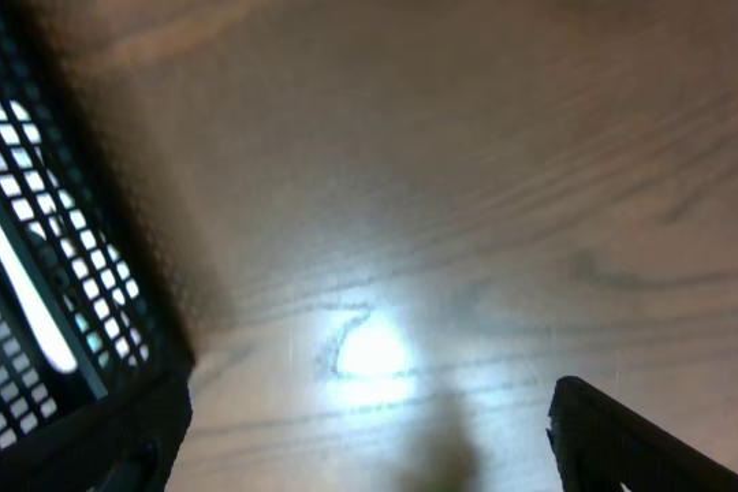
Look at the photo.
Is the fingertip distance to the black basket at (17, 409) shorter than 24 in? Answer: Yes.
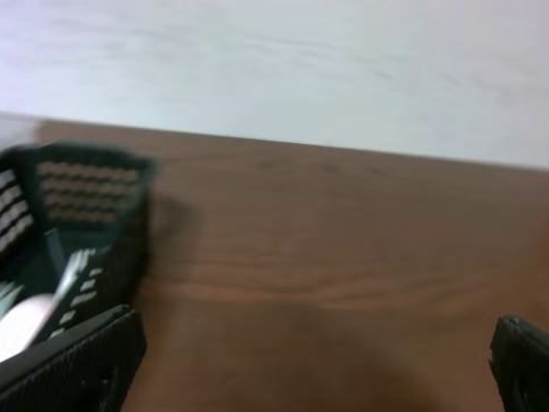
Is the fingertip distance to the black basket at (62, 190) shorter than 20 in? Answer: Yes.
